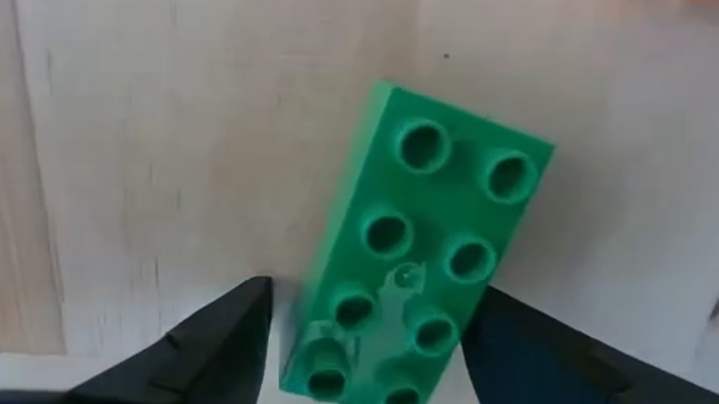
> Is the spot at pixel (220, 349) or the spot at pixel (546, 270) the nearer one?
the spot at pixel (220, 349)
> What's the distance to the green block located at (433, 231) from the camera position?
81 millimeters
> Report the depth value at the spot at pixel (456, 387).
114 millimeters
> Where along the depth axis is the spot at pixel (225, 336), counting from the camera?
72 millimeters
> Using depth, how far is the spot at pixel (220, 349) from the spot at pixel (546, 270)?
75 millimeters
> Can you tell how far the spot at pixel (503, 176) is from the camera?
81 millimeters
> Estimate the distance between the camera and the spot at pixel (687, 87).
99 millimeters
